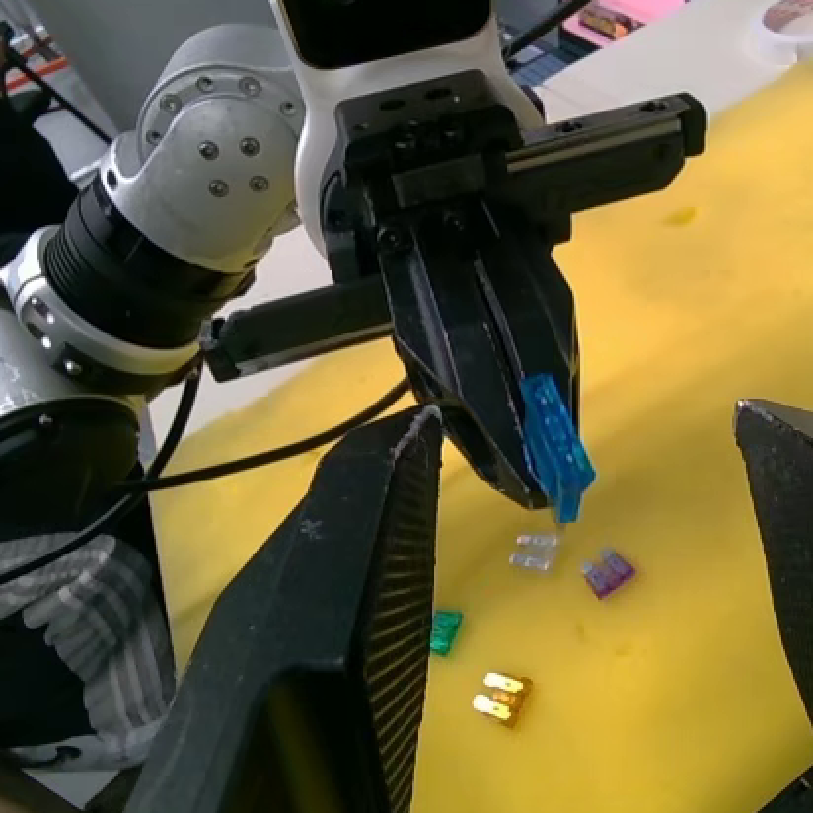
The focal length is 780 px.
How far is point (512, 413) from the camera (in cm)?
11.5
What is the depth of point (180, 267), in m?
0.25
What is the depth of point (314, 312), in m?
0.17
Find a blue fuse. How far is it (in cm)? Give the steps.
Pixel: (563, 468)
Edge pixels: (523, 379), (579, 506)
Size in pixels = √((579 - 523)² + (506 - 379)²) = 139 px
Physical size ≈ 2.0 cm
Depth = focal length · physical size / size in pixels = 780 · 2.0 / 139 = 11.2 cm
